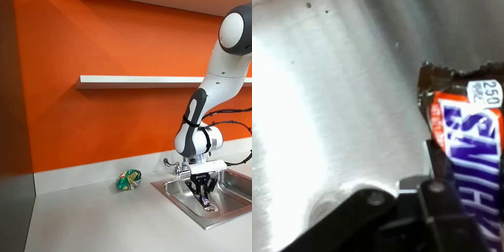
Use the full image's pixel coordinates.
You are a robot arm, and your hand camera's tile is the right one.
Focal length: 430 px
1. How far back from the lens is the point at column 419, row 204?
Options: 7 centimetres | 2 centimetres | 3 centimetres | 13 centimetres
13 centimetres
2. camera to the packet at column 474, row 150 distance pls
Options: 25 centimetres | 15 centimetres | 41 centimetres
15 centimetres
3. Checking: how far is the point at column 385, row 183 from the point at column 440, row 32?
Options: 17 centimetres | 9 centimetres
9 centimetres
4. how far away is the point at column 266, row 106 from the camera in this shot
Options: 9 centimetres | 26 centimetres | 15 centimetres | 5 centimetres
26 centimetres
5. How much distance separates the camera from the point at column 496, row 167?
Options: 15 centimetres | 31 centimetres
15 centimetres
6. As seen in the photo, which lies farther from the camera: the point at column 440, row 32 or the point at column 500, row 160?
Options: the point at column 500, row 160 | the point at column 440, row 32
the point at column 440, row 32
7. What depth would a depth sensor at the camera report for the point at column 385, row 183?
Options: 7 centimetres | 13 centimetres | 26 centimetres | 49 centimetres
26 centimetres
8. Distance, the point at column 419, row 204 to the packet at column 474, row 150?
Options: 3 centimetres | 2 centimetres
3 centimetres
